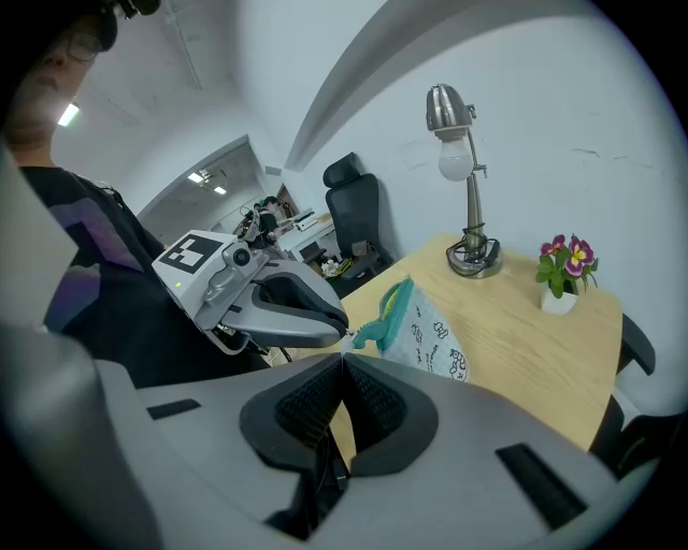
Depth difference? the point at (x=361, y=150) vs. the point at (x=419, y=172). (in inches) Number only. Answer: 8
Okay, the point at (x=306, y=211) versus the point at (x=197, y=295): which one's closer to the camera? Answer: point at (x=197, y=295)
Along the viewing direction, how far away is the point at (x=409, y=127)? (in inches) Number only. Answer: 20
What's the distance to the point at (x=342, y=145) from the camera position? (in inches) Number only. Answer: 36
Give me the depth of the point at (x=282, y=336). (in inches) Number only. Answer: 5
The point at (x=361, y=150) from the point at (x=306, y=211), distance? (in inches) Number only. Answer: 37
